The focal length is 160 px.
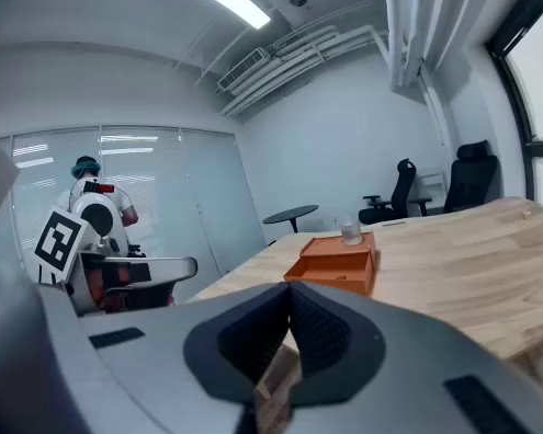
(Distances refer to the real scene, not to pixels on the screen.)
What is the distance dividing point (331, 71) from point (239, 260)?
10.900 ft

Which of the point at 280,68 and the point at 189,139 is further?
the point at 189,139

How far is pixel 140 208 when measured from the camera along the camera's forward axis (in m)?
1.730

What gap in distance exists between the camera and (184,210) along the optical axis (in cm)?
214.0

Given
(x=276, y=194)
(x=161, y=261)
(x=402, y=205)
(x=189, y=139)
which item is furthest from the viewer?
(x=276, y=194)

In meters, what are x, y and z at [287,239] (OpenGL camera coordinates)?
(0.104, -0.145, -1.057)

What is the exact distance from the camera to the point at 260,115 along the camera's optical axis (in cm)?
273.1

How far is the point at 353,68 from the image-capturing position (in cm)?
164.6

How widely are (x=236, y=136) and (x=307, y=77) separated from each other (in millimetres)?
1639

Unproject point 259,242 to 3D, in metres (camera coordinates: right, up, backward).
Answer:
(-0.225, -0.479, -3.078)

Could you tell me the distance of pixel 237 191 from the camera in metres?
2.839

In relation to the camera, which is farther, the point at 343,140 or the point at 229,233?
the point at 229,233

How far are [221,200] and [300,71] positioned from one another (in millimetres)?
2321

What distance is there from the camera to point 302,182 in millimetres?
2610

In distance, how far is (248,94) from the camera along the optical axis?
89.40 inches

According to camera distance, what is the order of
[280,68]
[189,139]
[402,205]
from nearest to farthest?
[402,205], [280,68], [189,139]

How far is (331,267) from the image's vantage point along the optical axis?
1.723 ft

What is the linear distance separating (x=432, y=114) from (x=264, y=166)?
8.559ft

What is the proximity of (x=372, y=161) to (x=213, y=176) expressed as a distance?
2.365 meters

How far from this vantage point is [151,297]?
0.543ft

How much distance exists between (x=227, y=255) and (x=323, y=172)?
194.9 cm

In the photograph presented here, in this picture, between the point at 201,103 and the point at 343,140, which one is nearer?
the point at 343,140

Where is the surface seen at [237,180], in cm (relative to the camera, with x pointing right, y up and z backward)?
(-60.4, 63.9, -285.0)
